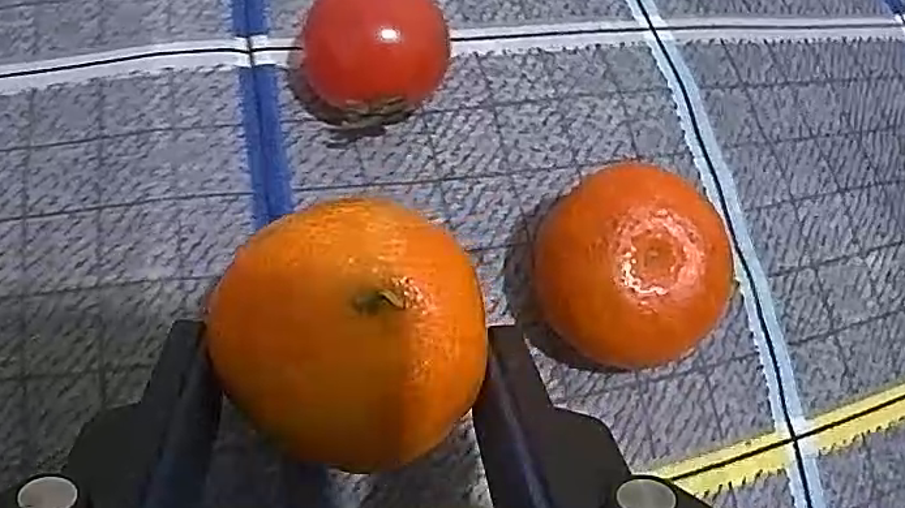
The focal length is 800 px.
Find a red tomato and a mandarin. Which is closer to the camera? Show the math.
Red tomato: at (372, 28), depth ≈ 15.6 cm
Mandarin: at (350, 310), depth ≈ 10.0 cm
Comparison: 10.0 < 15.6
Closer: mandarin
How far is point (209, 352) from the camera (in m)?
0.107
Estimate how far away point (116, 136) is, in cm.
16.6
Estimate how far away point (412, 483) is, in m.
0.134
